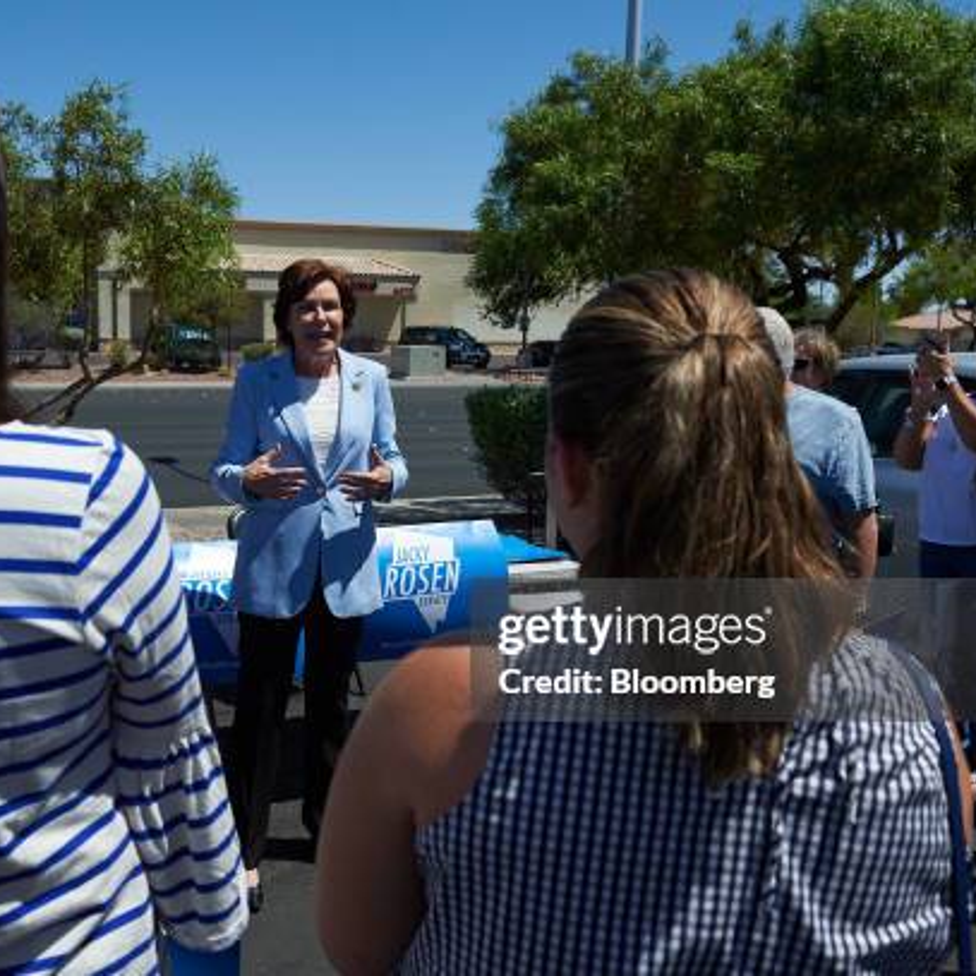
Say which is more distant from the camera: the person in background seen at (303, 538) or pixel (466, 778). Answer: The person in background seen at (303, 538).
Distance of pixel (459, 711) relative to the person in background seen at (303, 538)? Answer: 1.97 metres.
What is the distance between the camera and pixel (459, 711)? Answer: 2.65 metres.
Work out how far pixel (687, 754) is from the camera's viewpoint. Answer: 2.62 metres.
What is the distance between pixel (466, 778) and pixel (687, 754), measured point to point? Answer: 0.31 metres.
